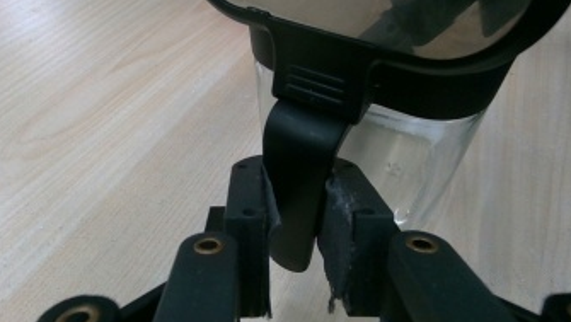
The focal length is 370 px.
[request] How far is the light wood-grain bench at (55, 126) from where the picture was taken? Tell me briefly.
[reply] Roughly 19.7 centimetres.
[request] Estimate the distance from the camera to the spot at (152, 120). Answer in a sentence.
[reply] I'd say 19.9 centimetres.
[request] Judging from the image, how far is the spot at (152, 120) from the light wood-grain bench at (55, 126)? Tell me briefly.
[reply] Estimated: 5.5 centimetres.
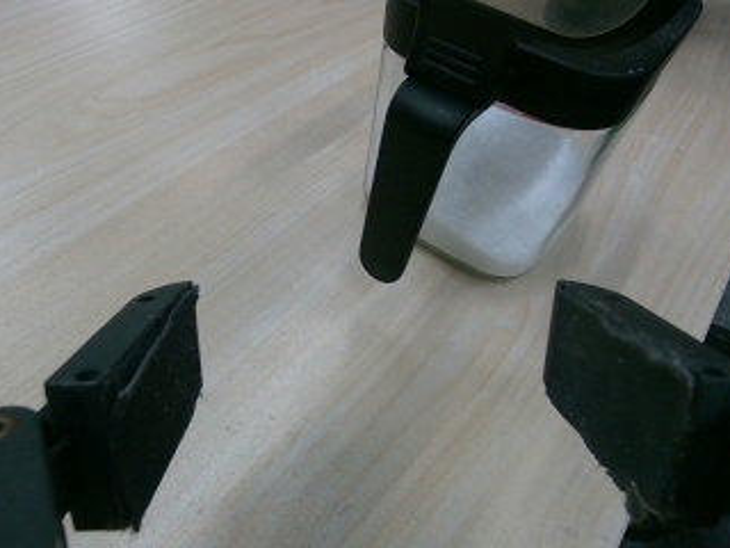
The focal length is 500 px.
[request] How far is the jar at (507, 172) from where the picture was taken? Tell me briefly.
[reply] Roughly 15.0 centimetres.
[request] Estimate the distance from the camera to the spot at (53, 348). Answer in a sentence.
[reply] I'd say 14.8 centimetres.
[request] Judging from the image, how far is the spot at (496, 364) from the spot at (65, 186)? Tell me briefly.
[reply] Estimated: 17.6 centimetres.
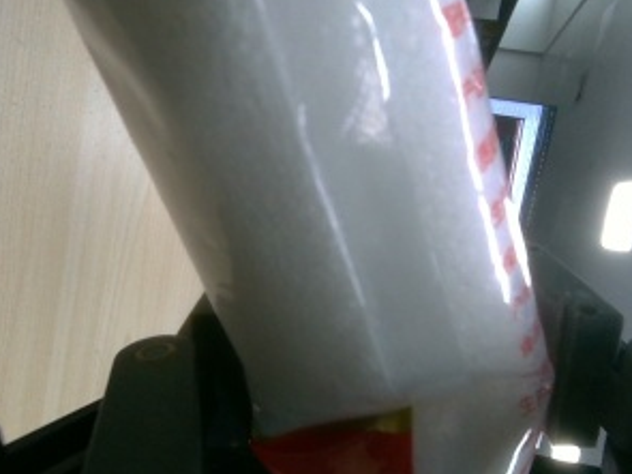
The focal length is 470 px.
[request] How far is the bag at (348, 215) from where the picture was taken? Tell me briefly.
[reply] Roughly 6.1 centimetres.
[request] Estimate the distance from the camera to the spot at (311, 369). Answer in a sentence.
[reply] I'd say 6.9 centimetres.
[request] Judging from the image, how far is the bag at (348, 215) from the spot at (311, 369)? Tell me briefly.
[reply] Estimated: 2.4 centimetres.
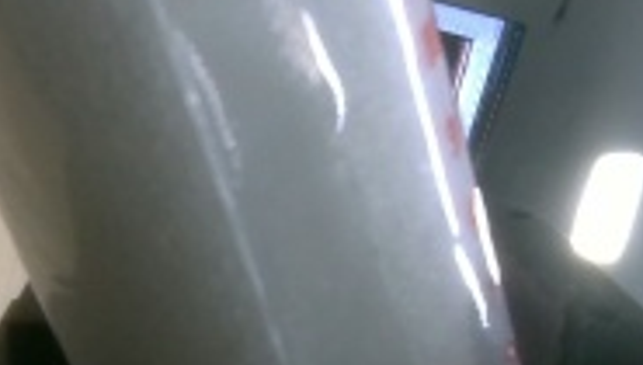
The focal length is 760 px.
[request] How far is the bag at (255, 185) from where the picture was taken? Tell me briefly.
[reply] Roughly 6.4 centimetres.
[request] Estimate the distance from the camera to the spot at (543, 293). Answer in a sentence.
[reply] I'd say 8.3 centimetres.
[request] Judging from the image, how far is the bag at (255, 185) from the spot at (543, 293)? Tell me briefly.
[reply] Estimated: 3.6 centimetres.
